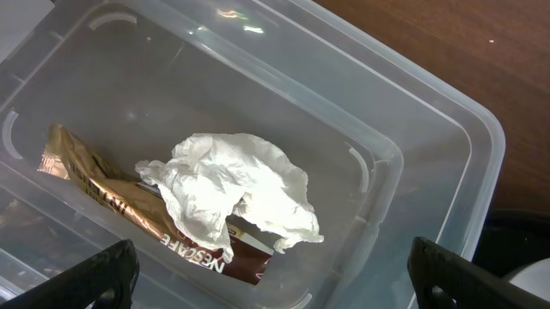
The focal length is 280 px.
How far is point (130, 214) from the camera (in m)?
0.19
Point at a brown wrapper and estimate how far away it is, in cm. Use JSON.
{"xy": [71, 161], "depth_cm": 18.6}
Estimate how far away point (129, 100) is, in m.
0.23
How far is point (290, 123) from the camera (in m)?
0.24
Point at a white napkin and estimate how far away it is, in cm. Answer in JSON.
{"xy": [226, 167], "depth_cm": 17.2}
